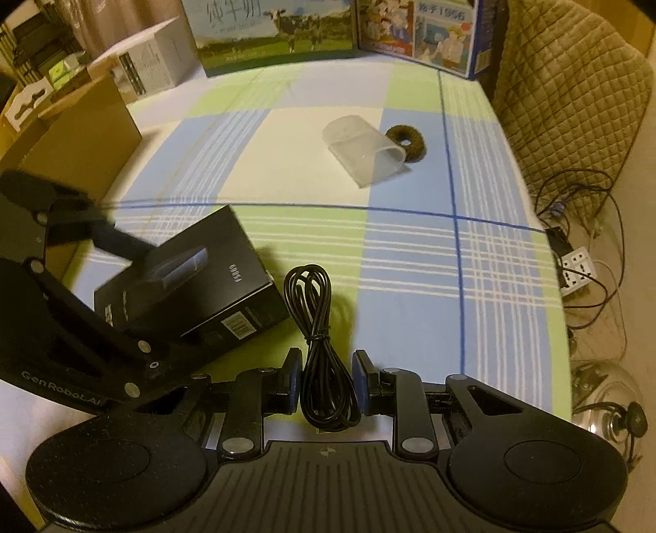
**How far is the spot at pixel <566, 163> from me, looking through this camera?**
50.1 cm

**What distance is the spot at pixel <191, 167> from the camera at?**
31.3 cm

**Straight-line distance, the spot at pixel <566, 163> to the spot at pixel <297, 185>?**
64.6 cm

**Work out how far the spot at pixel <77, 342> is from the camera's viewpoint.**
8.3 cm

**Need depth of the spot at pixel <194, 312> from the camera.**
16.0 cm

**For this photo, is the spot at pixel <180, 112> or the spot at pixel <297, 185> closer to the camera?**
The spot at pixel <297, 185>

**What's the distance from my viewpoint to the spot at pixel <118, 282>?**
17.8 cm

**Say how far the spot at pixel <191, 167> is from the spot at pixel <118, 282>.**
19.1 cm

